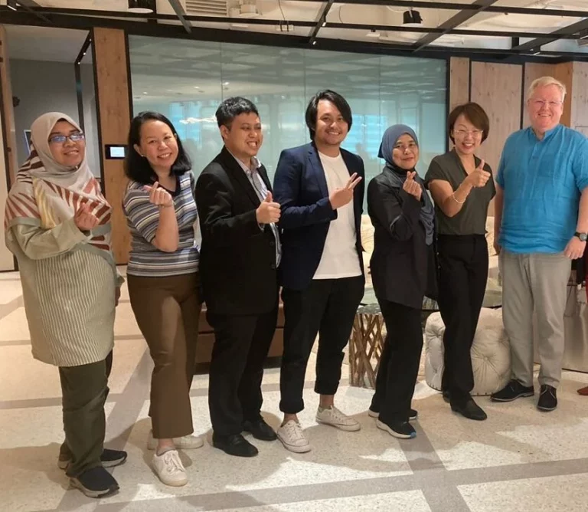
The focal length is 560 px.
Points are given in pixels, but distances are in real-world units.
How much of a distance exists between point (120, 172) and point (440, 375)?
204 inches

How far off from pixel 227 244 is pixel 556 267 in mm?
1613

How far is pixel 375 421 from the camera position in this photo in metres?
2.66

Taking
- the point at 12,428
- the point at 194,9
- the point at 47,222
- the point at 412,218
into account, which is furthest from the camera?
the point at 194,9

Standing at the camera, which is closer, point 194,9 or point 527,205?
point 527,205

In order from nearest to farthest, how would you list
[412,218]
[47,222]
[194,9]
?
[47,222], [412,218], [194,9]

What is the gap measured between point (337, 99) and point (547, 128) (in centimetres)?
109

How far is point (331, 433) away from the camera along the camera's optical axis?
8.38 feet

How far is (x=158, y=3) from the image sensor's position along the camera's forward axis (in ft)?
20.0

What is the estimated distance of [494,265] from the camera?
470 cm

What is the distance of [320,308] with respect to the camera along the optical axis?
2.34 meters

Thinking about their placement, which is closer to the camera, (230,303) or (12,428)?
(230,303)

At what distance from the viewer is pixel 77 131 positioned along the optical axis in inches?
78.5

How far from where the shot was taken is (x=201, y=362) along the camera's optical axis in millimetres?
3320

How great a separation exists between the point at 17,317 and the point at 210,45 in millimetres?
4209

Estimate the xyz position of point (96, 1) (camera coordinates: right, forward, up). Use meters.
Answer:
(-2.07, 5.85, 2.67)

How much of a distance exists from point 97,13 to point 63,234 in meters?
5.35

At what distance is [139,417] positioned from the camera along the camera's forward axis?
2.75m

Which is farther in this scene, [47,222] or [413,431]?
[413,431]

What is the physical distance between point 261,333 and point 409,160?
0.96m

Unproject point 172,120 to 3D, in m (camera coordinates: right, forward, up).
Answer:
(-1.54, 7.08, 1.72)

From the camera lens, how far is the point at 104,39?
6633mm

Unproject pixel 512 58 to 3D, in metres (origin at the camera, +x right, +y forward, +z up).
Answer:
(3.41, 8.69, 3.08)
